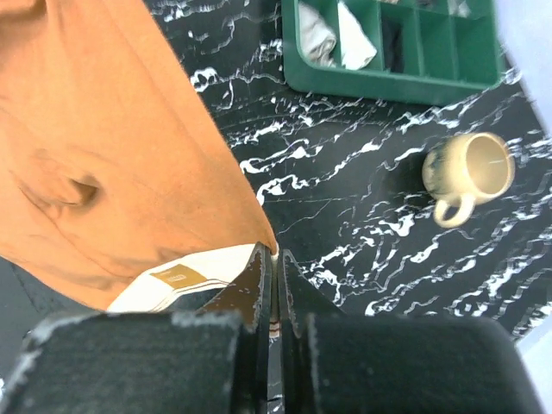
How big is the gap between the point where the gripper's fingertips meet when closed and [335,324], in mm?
116

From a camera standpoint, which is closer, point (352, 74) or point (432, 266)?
point (352, 74)

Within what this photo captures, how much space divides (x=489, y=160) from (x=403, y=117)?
13.6 centimetres

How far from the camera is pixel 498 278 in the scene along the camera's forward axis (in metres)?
0.536

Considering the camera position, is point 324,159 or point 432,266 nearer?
point 324,159

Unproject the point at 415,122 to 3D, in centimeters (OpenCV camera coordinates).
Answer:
(21.1, -13.8, 52.3)

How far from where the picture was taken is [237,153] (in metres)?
0.440

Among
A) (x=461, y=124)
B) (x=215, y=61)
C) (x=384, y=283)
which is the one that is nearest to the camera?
(x=215, y=61)

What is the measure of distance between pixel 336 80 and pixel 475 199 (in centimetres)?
23.8

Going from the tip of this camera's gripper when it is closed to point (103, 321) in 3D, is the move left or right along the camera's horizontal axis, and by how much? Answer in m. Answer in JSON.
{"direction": "left", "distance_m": 0.016}

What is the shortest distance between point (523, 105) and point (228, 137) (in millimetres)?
530

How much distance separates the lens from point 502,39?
1.949ft

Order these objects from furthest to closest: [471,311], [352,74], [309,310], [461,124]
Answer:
[461,124] > [471,311] > [352,74] > [309,310]

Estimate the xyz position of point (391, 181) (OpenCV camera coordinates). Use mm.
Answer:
(165, -43, 499)

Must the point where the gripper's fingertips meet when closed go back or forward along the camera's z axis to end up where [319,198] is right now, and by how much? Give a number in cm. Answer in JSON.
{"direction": "forward", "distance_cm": 31.6}

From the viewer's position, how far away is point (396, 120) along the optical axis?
513mm

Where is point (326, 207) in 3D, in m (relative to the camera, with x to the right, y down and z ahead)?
(0.065, -0.004, 0.466)

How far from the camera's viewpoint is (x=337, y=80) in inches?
16.81

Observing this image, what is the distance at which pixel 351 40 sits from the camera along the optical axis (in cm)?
43.8

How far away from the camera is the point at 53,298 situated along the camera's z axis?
36.4cm

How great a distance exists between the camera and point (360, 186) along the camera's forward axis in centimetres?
48.4

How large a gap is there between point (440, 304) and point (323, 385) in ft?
1.768

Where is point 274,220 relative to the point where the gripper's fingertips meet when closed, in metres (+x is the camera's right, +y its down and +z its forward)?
(-0.004, -0.007, 0.295)

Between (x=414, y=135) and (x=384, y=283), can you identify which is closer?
(x=384, y=283)

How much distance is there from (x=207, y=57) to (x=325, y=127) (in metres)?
0.184

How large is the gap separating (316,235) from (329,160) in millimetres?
107

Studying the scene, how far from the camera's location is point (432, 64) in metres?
0.509
